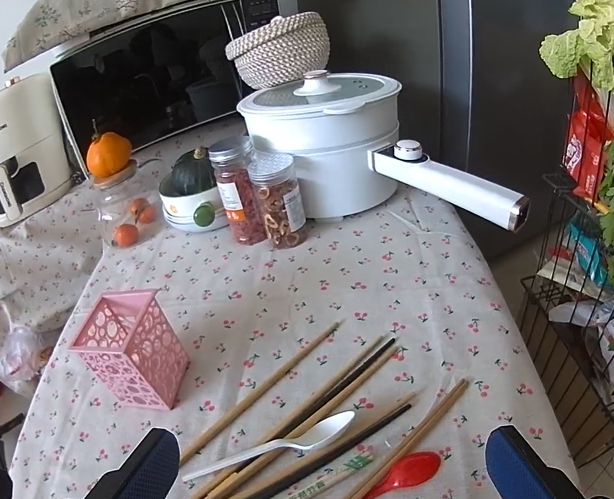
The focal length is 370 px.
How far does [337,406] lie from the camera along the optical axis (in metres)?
0.303

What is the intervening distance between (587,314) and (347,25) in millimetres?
762

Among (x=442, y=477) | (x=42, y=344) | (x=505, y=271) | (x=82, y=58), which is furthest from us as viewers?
(x=505, y=271)

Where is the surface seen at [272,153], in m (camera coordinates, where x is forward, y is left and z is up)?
(0.481, 0.046, 0.130)

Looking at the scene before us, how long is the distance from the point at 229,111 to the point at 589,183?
0.643 metres

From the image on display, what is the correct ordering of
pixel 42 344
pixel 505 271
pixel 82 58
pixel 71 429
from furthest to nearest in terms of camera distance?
1. pixel 505 271
2. pixel 42 344
3. pixel 82 58
4. pixel 71 429

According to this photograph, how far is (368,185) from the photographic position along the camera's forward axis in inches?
19.90

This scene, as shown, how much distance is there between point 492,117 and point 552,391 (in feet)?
1.615

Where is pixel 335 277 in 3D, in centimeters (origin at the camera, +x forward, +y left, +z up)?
(44.2, -3.4, -3.3)

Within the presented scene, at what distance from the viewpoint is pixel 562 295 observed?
427 mm

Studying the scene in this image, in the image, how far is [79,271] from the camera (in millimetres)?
710

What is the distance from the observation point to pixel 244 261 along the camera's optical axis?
0.497 m

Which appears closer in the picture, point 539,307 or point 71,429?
point 71,429

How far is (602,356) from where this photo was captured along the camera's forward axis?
342 mm

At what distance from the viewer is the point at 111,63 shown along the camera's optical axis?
1.794 feet

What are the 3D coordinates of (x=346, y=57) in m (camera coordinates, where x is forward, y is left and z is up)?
(0.808, -0.085, 0.472)

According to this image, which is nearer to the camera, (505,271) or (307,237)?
(307,237)

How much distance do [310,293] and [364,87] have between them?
0.307 metres

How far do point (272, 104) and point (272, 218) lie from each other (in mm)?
164

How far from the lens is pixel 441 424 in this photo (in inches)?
10.57

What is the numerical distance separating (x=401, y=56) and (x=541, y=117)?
332mm

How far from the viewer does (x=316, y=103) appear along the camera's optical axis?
43.4 centimetres

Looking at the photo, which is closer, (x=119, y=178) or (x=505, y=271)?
(x=119, y=178)
